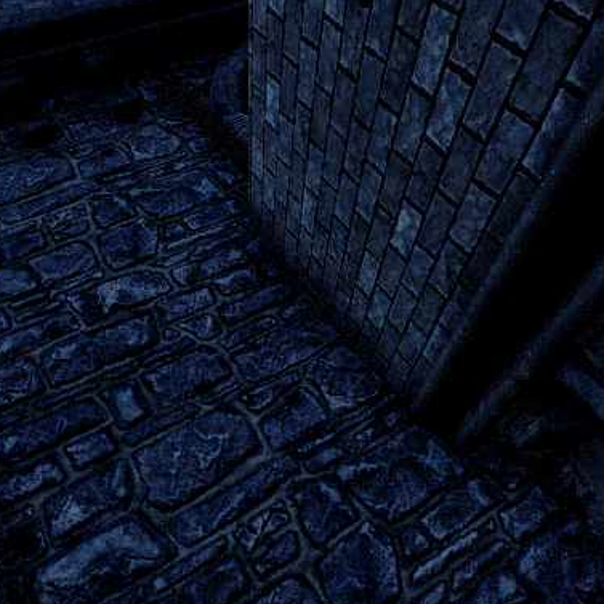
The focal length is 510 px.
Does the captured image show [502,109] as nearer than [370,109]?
Yes

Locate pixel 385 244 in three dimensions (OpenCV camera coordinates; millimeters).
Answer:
(541, -350, 3492)

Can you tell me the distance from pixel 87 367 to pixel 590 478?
3.72 m

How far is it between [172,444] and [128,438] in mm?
330

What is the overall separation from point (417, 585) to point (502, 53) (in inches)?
119

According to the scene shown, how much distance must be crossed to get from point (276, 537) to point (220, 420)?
99 centimetres

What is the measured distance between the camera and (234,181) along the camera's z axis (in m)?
5.64

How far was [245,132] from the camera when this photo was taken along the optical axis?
230 inches

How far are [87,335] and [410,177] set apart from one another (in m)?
2.86

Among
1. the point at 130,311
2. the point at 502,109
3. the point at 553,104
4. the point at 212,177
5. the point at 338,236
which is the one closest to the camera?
the point at 553,104

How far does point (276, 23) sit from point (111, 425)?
2.98 m

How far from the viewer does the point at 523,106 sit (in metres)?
2.34

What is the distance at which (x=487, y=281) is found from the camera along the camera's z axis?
2767 millimetres

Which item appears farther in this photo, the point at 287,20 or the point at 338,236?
the point at 338,236

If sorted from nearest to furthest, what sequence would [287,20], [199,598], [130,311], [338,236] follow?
[199,598] < [287,20] < [338,236] < [130,311]

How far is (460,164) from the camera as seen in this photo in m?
2.73

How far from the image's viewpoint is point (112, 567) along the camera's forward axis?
311 centimetres

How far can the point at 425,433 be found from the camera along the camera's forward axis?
12.9 ft

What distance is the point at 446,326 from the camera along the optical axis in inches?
129

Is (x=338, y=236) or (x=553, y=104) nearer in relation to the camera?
(x=553, y=104)

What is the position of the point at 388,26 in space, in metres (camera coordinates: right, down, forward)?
(0.42, -1.33, 2.81)

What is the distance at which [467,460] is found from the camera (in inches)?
151

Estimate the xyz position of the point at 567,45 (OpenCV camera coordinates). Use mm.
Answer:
(980, -922, 2109)
